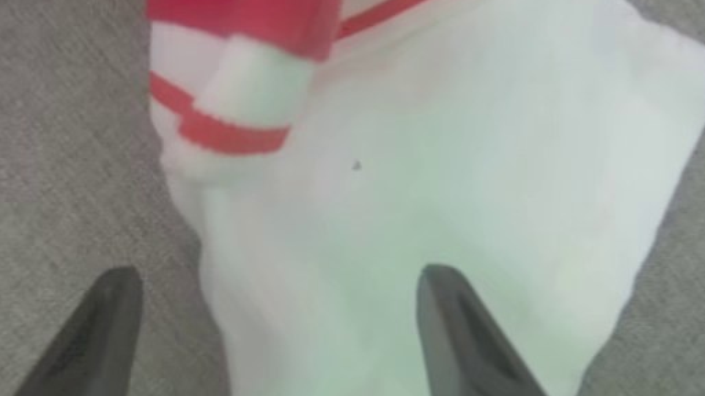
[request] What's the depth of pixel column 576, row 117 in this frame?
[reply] 0.151m from the camera.
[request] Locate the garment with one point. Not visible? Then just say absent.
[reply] column 428, row 195
